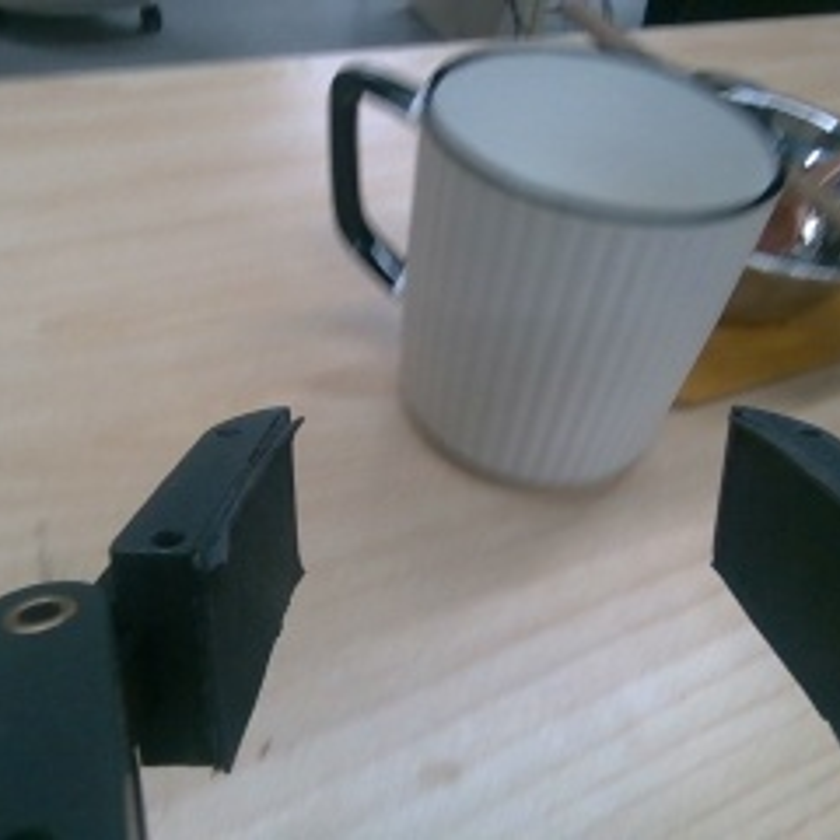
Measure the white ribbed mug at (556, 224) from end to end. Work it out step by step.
True size ≈ 12.2 cm
Endpoints: (556, 50), (556, 484)
Apparent size = 484 - 50 = 434 px
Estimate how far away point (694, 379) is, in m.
0.27
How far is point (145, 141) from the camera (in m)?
0.33
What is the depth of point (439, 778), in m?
0.17
